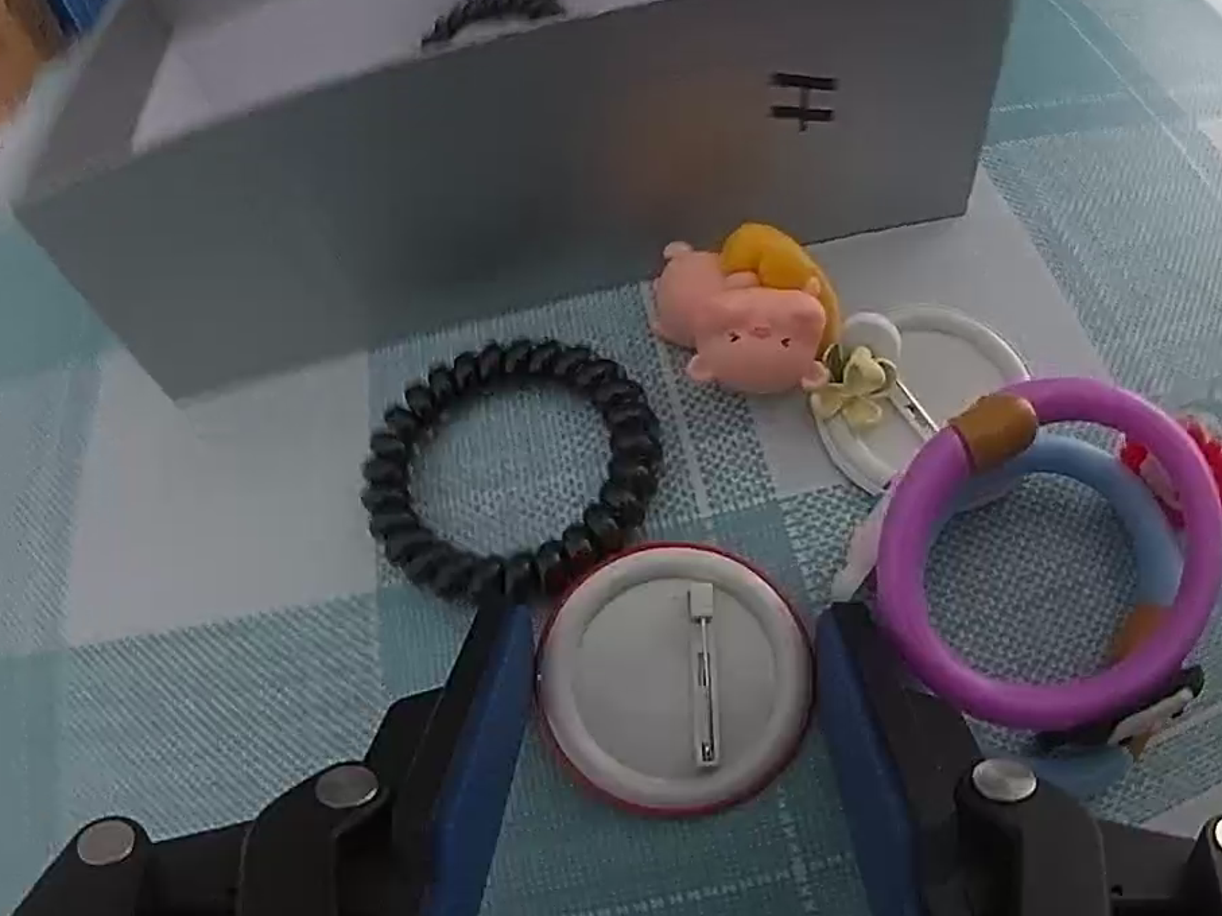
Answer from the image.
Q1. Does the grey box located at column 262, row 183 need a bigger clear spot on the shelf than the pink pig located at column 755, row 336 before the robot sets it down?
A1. yes

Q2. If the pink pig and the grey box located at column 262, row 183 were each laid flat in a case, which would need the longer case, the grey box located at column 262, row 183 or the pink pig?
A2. the grey box

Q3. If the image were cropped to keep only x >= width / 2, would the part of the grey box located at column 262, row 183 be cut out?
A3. yes

